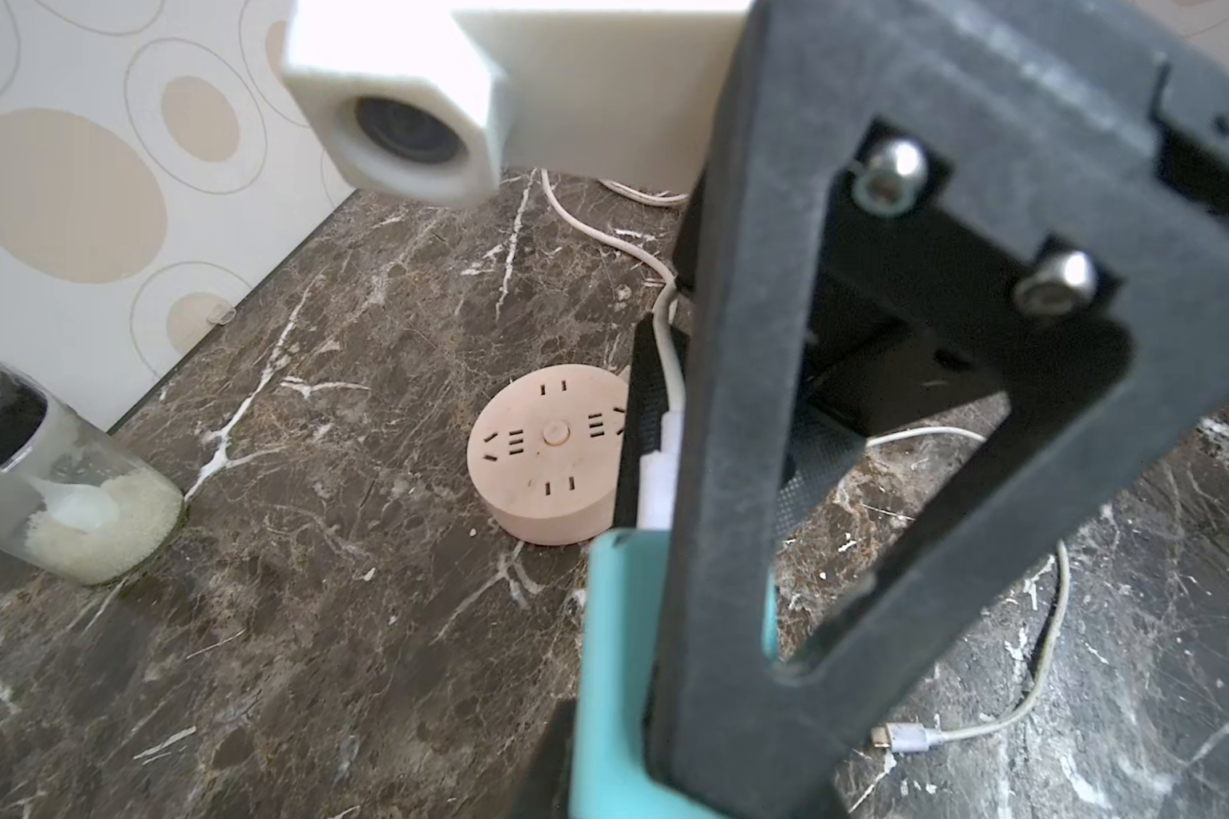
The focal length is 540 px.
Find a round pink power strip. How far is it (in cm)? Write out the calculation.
Location: (547, 433)
Edges: (532, 542), (555, 365)
Apparent span = √((555 - 532)² + (542 - 365)²) = 178 px
Real span ≈ 10.2 cm
Distance = focal length · real span / apparent span = 540 · 10.2 / 178 = 30.9 cm
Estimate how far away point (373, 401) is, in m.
0.371
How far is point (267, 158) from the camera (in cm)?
49.2
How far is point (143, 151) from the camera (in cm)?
40.6
